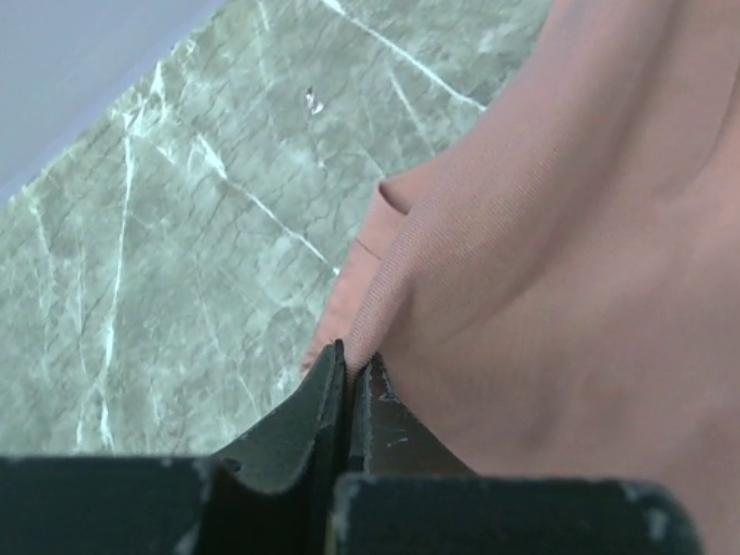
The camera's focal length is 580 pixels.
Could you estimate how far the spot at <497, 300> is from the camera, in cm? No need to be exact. 18 centimeters
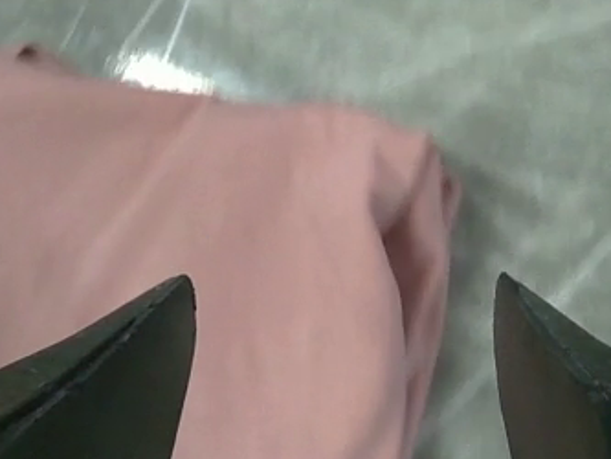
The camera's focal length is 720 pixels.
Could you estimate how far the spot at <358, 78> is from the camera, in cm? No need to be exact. 28 centimeters
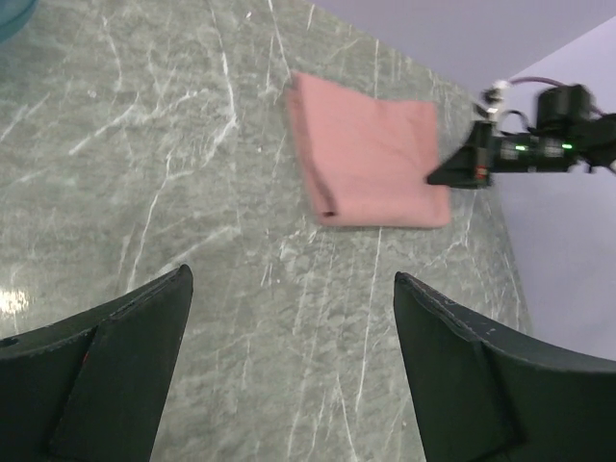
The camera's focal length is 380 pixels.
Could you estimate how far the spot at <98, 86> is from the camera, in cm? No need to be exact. 35 centimeters
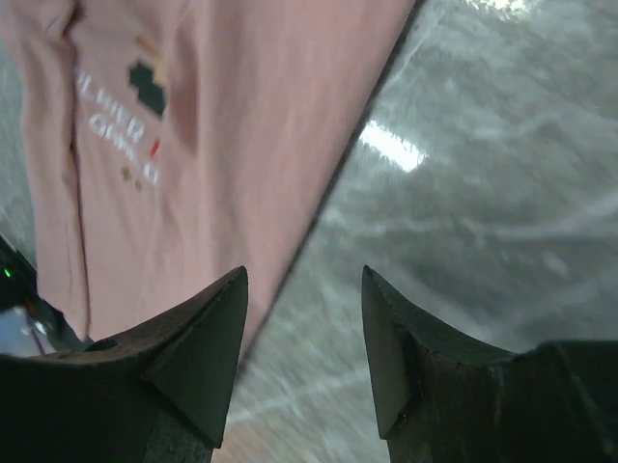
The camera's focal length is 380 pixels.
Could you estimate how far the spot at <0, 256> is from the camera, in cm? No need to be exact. 51 centimeters
